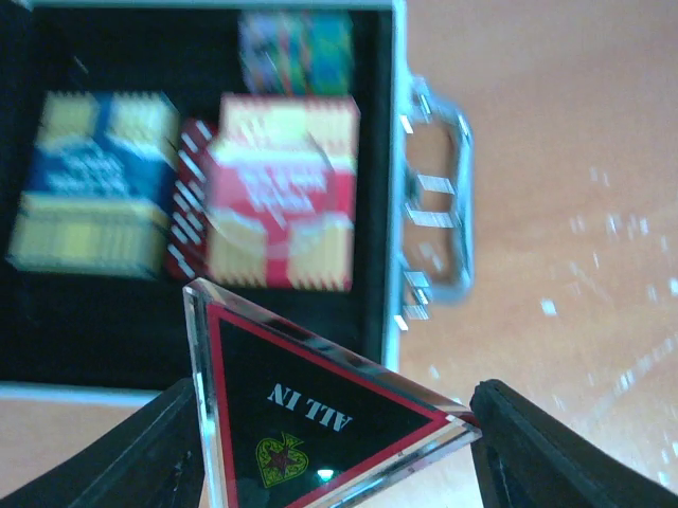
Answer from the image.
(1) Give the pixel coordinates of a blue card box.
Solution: (96, 180)
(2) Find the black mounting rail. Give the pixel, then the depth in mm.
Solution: Not in the image.
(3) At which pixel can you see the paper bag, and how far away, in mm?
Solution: Paper bag not found.
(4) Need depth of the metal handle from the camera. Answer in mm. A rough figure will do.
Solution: 216
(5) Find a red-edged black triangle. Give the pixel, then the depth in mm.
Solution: (319, 406), 86 millimeters
